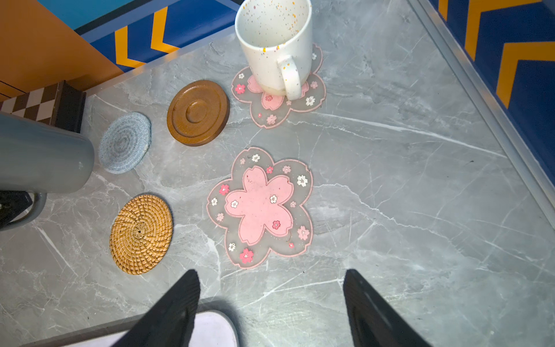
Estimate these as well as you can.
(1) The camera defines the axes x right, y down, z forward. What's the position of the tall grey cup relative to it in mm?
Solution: -256, -14, 216
